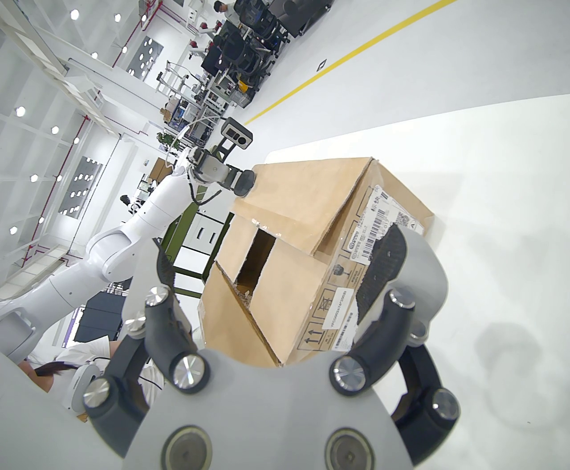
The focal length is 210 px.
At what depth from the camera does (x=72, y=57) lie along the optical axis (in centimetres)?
382.6

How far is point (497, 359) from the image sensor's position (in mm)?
192

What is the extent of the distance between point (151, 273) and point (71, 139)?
741.6cm

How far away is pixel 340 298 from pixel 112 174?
22.368ft

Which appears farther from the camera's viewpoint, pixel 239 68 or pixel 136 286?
pixel 239 68

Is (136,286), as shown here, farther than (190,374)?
Yes

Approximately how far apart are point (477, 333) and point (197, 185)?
562 mm

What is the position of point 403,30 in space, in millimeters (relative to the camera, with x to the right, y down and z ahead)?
(825, -1290, 1281)

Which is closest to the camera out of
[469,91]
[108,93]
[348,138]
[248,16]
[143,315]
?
[143,315]

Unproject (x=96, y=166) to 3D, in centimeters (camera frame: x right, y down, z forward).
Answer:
(-466.3, -152.7, 521.5)

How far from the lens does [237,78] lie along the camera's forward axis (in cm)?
334.6

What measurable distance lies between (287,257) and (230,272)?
6.86 inches

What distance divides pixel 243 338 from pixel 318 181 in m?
0.226

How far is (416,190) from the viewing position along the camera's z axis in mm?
325

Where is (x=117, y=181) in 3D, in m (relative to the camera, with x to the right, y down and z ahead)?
(-4.173, -1.140, 5.347)

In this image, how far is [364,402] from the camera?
49 mm

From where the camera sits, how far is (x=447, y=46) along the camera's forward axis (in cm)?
98.3

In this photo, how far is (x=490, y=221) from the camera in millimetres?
237

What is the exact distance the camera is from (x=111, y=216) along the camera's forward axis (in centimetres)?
536.5

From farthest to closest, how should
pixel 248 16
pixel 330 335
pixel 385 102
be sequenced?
pixel 248 16, pixel 385 102, pixel 330 335

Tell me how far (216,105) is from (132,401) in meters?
5.193

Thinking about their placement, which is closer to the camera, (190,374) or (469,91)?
(190,374)

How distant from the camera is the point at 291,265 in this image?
0.246 m
